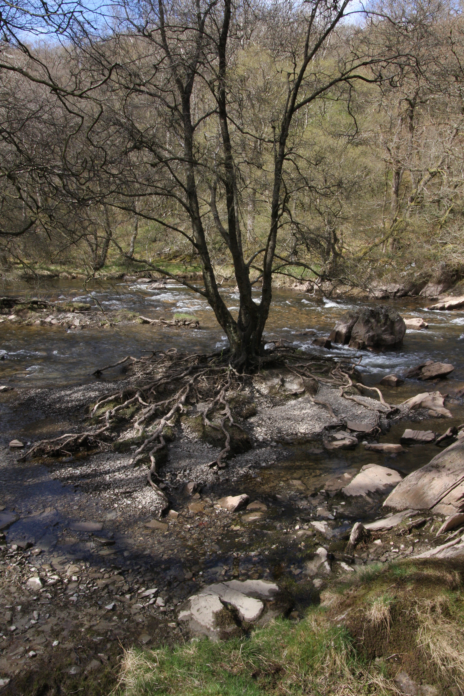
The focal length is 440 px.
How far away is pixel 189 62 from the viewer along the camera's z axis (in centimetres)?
595

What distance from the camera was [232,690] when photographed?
2312mm

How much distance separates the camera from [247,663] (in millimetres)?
2541

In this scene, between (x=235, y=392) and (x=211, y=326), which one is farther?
(x=211, y=326)

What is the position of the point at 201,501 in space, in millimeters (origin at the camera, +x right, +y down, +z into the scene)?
(-345, 1711, 4871)

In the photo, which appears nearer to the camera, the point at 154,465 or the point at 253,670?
the point at 253,670

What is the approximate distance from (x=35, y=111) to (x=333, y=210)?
24.0 ft

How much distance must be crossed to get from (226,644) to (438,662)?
4.17 ft

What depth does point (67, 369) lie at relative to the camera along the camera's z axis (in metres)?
9.45

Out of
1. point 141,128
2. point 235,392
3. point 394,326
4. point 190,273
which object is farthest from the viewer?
point 190,273

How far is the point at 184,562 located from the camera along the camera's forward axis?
3891mm

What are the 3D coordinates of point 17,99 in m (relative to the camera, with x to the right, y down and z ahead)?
(-2.47, -2.85, 5.02)

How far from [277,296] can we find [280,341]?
345 inches

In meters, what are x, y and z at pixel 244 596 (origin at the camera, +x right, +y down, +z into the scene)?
(0.10, 1.91, 3.35)

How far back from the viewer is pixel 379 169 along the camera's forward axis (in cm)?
2011

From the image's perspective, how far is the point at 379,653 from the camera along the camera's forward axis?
2309 millimetres

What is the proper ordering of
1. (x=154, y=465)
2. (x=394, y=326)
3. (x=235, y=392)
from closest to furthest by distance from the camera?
(x=154, y=465), (x=235, y=392), (x=394, y=326)

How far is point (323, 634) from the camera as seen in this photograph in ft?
8.18

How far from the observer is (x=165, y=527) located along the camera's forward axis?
4402mm

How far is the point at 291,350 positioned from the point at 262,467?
3.98 metres

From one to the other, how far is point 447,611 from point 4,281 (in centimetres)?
1376

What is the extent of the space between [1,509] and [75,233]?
11.0 feet

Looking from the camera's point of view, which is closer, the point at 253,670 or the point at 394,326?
the point at 253,670
